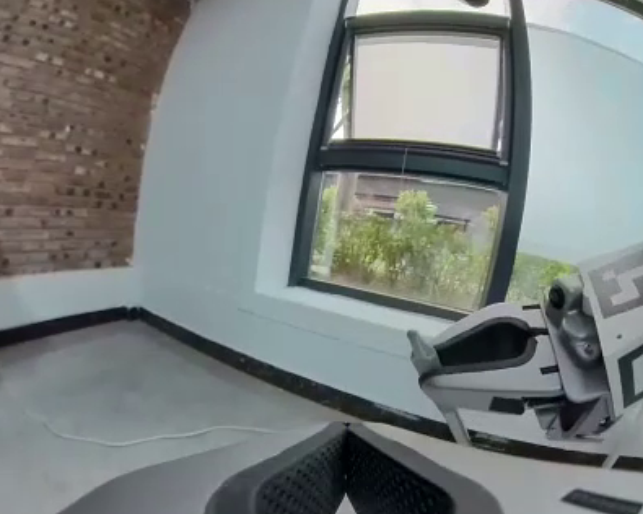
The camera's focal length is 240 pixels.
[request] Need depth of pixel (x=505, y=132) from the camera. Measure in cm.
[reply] 85.3 centimeters.
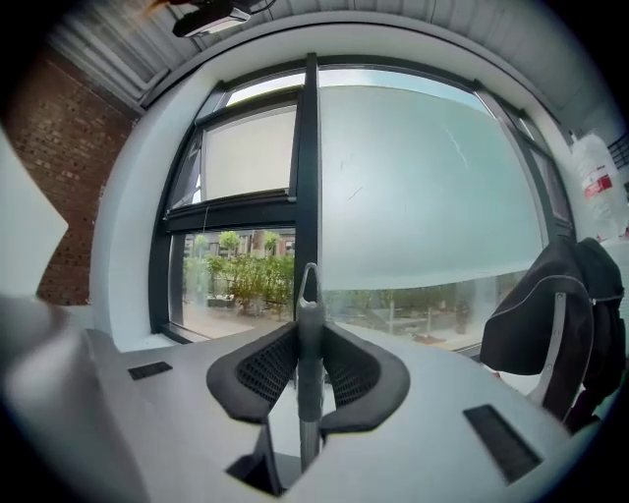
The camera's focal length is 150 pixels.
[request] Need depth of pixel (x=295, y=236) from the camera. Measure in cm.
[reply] 50.3 centimeters.
